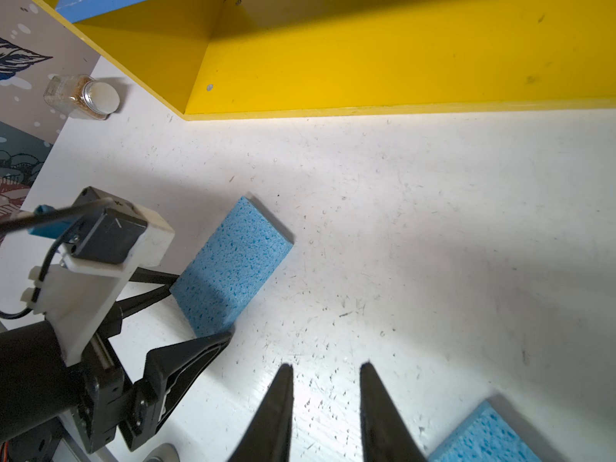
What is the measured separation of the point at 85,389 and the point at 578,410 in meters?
0.30

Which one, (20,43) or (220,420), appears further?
(20,43)

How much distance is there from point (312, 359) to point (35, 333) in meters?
0.18

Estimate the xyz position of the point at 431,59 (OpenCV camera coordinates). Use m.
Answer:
(0.111, -0.143, 0.222)

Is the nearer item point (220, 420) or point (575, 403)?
point (575, 403)

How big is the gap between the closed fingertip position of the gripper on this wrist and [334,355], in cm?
12.3

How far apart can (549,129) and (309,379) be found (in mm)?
259

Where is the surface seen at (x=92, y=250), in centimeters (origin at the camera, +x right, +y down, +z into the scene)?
(-12.1, 1.0, 15.6)

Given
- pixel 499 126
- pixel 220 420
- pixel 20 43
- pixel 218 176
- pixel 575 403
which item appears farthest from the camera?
pixel 20 43

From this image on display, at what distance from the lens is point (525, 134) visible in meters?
0.19

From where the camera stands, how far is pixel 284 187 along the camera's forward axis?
269mm

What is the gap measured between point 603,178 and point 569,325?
9.7 cm

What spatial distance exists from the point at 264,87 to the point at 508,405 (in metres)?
0.34

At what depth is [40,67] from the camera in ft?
1.70

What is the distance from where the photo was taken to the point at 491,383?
0.534 ft

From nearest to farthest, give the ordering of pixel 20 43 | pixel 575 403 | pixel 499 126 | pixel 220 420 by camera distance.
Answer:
pixel 575 403 → pixel 499 126 → pixel 220 420 → pixel 20 43

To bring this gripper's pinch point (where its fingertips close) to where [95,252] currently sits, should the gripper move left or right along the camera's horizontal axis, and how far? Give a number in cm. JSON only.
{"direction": "left", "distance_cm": 12.6}

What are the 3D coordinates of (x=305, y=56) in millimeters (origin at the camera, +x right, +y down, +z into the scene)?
(-2, -180, 284)

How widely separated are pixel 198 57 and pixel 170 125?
0.306 feet

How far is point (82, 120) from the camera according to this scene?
483 millimetres

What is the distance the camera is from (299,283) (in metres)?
0.24

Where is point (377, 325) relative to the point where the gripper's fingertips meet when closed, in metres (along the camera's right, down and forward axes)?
(0.049, 0.020, 0.105)

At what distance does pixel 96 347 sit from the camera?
178 mm

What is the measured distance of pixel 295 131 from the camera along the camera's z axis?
28.1 centimetres

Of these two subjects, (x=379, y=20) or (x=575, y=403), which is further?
(x=379, y=20)

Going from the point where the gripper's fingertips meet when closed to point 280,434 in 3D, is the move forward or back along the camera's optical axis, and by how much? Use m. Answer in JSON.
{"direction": "back", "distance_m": 0.023}

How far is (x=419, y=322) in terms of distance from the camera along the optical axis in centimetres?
18.9
